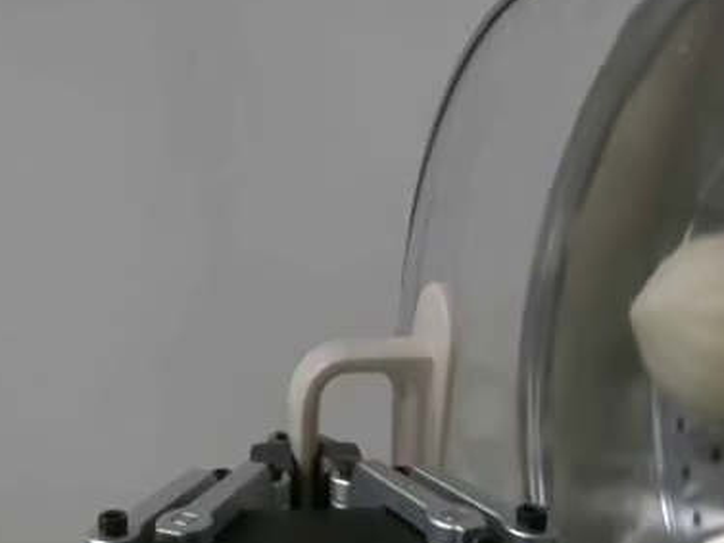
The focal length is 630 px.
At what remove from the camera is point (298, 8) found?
1.672ft

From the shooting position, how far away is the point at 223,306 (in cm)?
53.0

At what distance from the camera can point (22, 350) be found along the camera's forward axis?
52.4cm

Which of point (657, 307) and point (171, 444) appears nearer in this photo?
point (657, 307)

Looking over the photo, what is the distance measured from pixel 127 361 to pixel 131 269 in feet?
0.267

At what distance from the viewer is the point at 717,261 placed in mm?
279

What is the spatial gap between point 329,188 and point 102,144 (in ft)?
0.642

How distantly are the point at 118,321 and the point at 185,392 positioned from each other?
8.6cm

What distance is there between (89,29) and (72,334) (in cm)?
26.0

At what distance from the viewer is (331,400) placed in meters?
0.544

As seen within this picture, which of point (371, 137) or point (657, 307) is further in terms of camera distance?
point (371, 137)

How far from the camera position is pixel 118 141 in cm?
51.4

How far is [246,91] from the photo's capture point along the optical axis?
1.689ft

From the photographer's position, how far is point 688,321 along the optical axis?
27.6 cm

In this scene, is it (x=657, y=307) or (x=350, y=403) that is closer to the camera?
(x=657, y=307)

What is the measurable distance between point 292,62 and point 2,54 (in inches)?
9.78

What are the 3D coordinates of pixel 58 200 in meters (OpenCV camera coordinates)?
(-0.262, -0.062, 0.516)

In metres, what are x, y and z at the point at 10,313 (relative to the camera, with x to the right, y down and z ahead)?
(-0.313, 0.037, 0.522)

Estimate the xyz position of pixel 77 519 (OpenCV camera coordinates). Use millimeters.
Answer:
(-260, 227, 536)

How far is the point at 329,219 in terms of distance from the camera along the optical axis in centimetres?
52.9

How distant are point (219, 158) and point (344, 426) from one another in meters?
0.253
